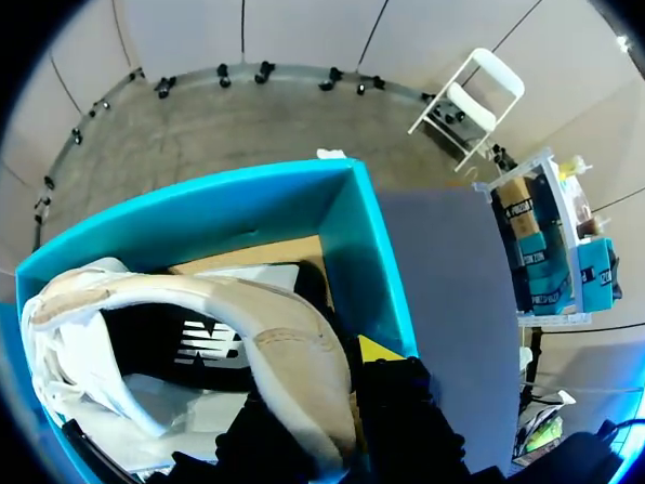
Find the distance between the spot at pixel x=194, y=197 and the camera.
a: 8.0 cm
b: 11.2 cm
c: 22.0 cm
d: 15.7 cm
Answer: b
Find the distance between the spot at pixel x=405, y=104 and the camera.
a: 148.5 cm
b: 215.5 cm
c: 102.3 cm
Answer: a
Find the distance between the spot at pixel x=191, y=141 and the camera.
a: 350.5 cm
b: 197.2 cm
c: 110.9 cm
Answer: c
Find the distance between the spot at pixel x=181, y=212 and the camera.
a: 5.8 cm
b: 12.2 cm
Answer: b
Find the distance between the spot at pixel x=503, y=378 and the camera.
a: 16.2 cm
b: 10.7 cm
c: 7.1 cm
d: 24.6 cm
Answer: d
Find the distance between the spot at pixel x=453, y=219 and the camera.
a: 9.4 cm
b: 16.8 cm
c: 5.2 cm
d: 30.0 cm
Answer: d
